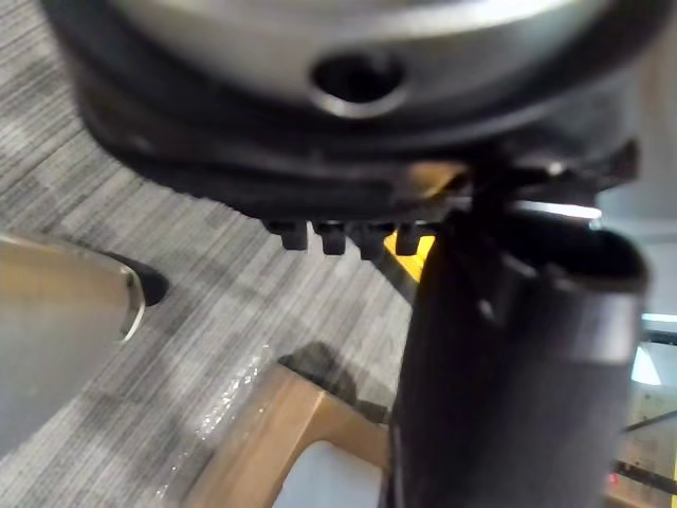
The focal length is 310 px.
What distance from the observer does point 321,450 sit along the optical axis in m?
0.431

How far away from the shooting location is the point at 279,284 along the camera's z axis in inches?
26.50

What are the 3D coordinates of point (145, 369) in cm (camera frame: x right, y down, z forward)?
(-35.2, 16.4, 54.0)

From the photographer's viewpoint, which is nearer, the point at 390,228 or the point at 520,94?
the point at 520,94

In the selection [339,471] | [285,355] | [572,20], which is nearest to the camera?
[572,20]

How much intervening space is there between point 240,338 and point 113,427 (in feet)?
0.771

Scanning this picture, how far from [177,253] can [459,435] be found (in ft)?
1.990

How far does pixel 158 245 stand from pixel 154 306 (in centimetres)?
10.4

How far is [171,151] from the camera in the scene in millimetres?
49

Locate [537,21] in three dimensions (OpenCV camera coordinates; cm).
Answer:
(2.3, -3.2, 4.0)

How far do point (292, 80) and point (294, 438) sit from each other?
20.16 inches

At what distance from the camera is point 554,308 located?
0.142 ft

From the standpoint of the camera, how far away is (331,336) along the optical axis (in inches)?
30.00

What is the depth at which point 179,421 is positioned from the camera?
574 millimetres

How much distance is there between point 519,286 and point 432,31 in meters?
0.035

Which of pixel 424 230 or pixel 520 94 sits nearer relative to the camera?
pixel 520 94

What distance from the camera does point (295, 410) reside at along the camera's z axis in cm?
50.8

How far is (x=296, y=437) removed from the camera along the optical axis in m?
0.469

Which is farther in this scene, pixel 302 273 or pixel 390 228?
pixel 302 273

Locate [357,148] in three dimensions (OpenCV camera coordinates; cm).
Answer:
(0.0, -1.9, 4.9)

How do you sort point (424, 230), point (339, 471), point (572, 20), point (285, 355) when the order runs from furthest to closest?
point (285, 355), point (339, 471), point (424, 230), point (572, 20)

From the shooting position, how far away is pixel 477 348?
50mm

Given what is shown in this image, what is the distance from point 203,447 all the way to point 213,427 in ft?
0.116
